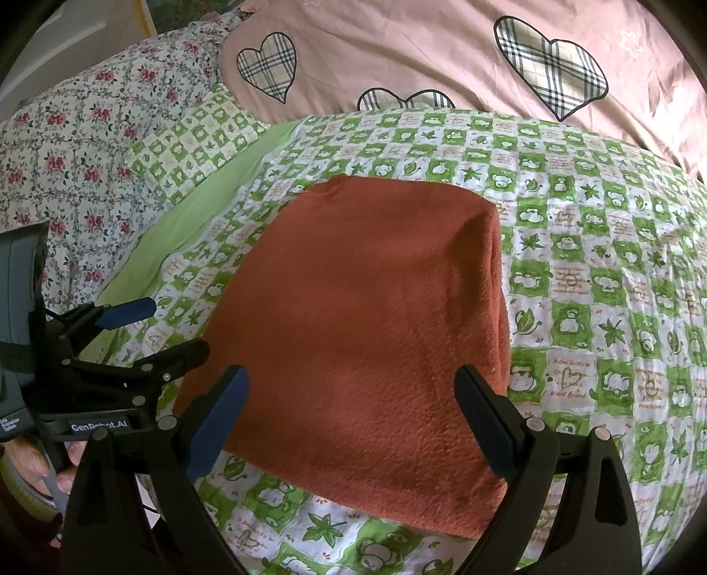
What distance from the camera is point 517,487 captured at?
4.3 cm

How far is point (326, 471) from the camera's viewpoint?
0.124 meters

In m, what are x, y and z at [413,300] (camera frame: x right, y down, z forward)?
(0.042, 0.006, 0.176)

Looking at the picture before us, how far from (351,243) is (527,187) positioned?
0.725ft

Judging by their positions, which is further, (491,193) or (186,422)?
(491,193)

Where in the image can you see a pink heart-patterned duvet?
[420, 58]

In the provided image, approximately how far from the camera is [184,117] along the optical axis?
47.5 centimetres

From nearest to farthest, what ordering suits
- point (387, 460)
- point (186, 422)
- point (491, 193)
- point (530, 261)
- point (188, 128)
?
point (186, 422) → point (387, 460) → point (530, 261) → point (491, 193) → point (188, 128)

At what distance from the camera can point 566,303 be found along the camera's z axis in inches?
6.52

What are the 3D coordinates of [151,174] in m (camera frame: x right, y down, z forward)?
(-0.468, -0.274, 0.465)

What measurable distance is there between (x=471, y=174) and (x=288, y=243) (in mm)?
229

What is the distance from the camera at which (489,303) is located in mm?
155

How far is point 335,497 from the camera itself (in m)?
0.115

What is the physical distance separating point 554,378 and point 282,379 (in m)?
0.180

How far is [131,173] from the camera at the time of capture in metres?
0.442

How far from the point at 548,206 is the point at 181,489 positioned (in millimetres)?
348

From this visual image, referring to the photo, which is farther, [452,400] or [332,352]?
[332,352]

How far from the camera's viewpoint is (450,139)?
13.00 inches
